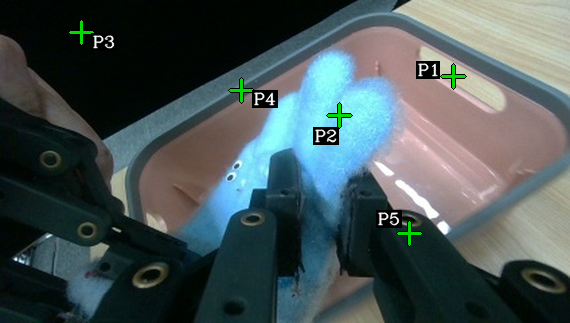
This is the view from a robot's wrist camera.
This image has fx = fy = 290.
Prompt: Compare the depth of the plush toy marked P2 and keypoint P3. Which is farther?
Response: keypoint P3

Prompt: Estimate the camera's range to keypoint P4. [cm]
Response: 25.6 cm

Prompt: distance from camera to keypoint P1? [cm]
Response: 23.3 cm

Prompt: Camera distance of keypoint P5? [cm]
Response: 6.4 cm

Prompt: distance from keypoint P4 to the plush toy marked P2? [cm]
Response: 18.0 cm

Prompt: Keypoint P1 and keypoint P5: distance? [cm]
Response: 21.7 cm

